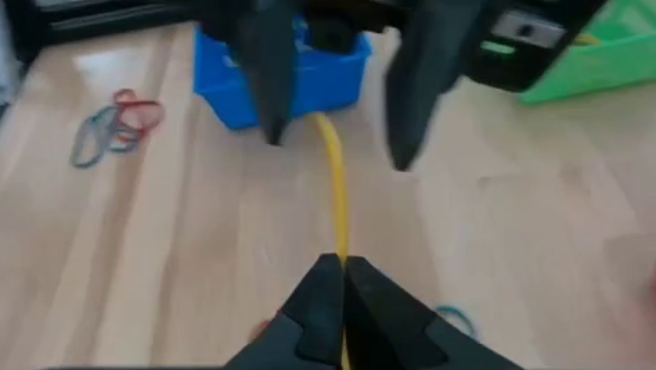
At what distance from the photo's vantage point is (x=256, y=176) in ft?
1.234

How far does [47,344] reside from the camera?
0.979 ft

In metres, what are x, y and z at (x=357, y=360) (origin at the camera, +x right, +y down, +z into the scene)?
(0.006, 0.035, 0.088)

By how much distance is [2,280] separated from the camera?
33.8cm

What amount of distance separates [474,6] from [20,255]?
0.381 meters

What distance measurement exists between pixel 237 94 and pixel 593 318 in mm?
301

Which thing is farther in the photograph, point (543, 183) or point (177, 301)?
point (543, 183)

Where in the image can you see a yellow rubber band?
(335, 194)

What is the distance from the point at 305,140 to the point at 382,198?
0.094 metres

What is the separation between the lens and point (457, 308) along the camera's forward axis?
11.21 inches

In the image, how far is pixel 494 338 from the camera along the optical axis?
270mm

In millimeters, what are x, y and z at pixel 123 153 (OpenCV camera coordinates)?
(-194, -30, 415)

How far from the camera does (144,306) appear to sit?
0.309 meters

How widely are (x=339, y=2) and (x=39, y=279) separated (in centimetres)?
31.5

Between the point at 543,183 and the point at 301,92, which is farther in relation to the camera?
the point at 301,92

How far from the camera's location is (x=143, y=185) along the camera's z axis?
0.386 meters

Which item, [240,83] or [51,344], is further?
[240,83]

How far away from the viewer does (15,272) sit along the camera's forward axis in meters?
0.341
